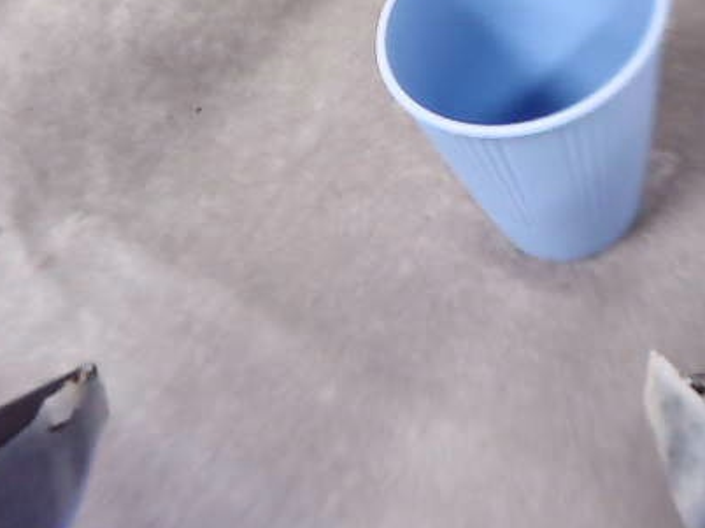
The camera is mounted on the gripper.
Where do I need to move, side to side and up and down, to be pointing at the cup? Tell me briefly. 1.9 in to the right and 1.5 in up, roughly.
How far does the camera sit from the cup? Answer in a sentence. That's 11.0 in.
